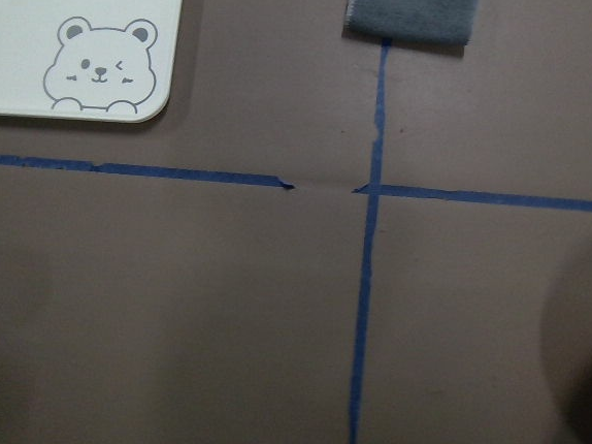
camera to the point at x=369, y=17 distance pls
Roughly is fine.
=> It's 437 mm away.
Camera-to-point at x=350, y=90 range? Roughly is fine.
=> The depth is 448 mm.
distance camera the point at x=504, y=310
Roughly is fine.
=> Depth: 407 mm.
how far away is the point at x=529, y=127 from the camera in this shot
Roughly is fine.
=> I'd say 429 mm.
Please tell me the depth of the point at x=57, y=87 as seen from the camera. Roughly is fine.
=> Looks like 471 mm.
